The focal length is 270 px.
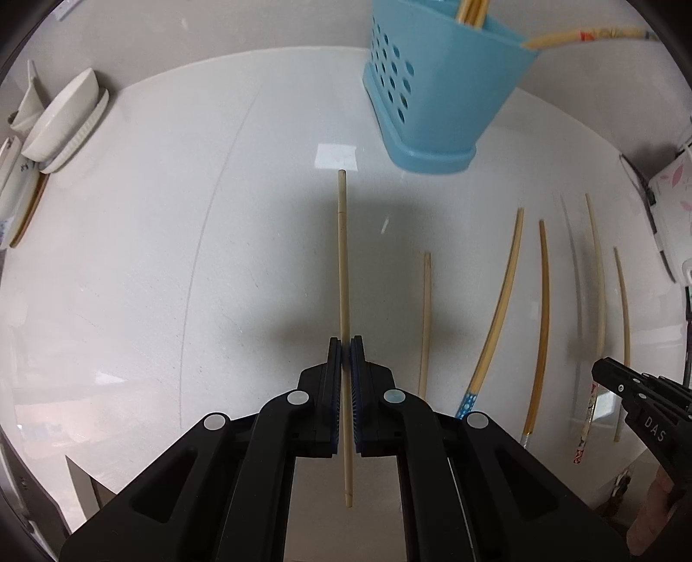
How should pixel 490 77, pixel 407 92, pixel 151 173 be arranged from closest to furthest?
pixel 490 77 < pixel 407 92 < pixel 151 173

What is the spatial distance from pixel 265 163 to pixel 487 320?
0.214 meters

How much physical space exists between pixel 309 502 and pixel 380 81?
0.339 m

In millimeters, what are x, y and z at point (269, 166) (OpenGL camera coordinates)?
(-61, 97, -199)

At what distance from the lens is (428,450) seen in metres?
0.057

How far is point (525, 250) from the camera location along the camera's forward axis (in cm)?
18.9

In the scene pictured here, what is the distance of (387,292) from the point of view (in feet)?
0.579

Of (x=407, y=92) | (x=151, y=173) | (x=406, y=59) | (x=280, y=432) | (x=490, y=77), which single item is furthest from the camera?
(x=151, y=173)

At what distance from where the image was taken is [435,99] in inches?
5.07

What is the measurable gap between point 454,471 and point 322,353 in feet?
0.380

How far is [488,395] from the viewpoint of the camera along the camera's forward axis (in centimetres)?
16.1

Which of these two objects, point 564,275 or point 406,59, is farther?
point 564,275

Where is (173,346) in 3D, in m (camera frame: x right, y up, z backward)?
(-0.125, -0.046, -0.163)

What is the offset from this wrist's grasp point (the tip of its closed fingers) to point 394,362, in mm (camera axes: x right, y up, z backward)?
(33, -16, -35)

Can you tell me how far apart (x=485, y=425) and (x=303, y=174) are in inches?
7.88

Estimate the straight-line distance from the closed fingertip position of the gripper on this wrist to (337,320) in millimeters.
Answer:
42

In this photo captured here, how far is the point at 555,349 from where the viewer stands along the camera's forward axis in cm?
16.9

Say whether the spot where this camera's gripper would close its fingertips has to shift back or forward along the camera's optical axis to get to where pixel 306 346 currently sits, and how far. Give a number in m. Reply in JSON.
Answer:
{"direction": "forward", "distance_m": 0.036}

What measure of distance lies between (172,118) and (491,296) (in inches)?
14.69

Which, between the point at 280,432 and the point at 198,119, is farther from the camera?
the point at 198,119

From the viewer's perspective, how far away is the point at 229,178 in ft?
0.642

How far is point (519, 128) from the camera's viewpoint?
228 millimetres

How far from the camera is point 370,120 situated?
0.214 metres

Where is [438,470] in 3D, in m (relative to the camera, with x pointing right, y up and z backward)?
(0.022, -0.044, -0.049)

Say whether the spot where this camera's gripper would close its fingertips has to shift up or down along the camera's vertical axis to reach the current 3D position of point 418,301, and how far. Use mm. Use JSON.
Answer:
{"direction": "up", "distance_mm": 23}

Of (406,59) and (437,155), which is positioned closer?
(406,59)

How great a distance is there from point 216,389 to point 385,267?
14.4cm
